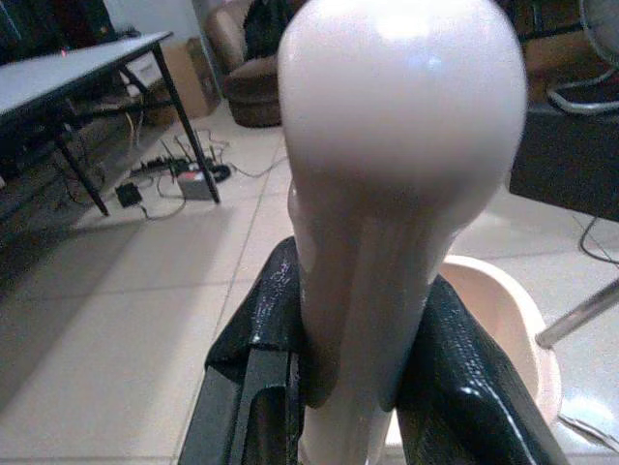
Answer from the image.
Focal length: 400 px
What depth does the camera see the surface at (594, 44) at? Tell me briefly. Maybe 0.967 m.
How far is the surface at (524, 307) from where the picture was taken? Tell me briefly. 0.543 m or so.
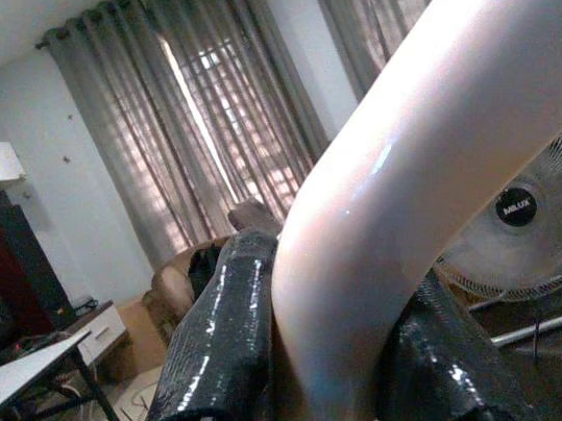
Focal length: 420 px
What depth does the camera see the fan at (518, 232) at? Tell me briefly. Maybe 1.004 m.
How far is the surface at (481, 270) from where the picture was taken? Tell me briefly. 1.011 m or so.
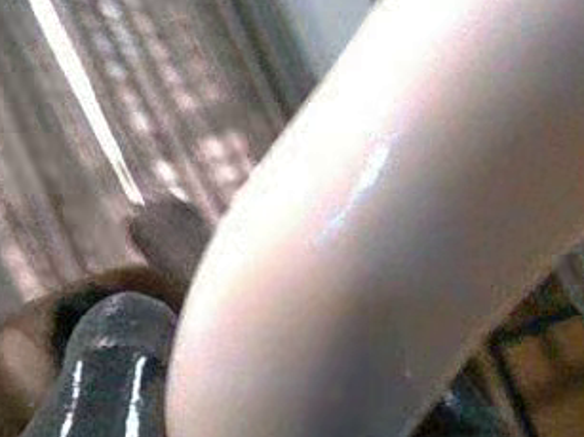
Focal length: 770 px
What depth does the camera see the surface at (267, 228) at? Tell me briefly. Maybe 0.066 m.
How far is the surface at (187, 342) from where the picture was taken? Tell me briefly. 0.067 m or so.
